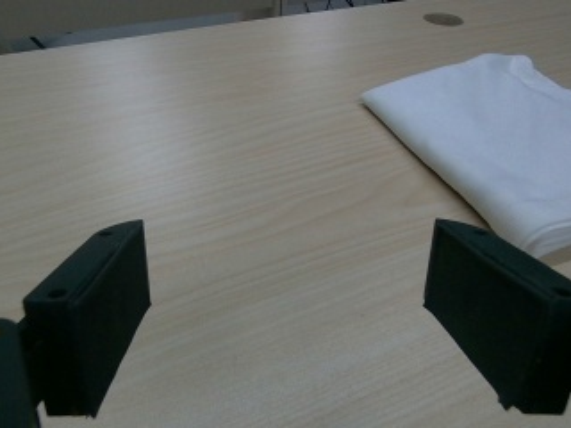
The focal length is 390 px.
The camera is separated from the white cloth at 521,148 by 27.4 cm.
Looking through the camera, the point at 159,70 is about 37.8 cm away.
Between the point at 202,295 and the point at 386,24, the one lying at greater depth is the point at 386,24.
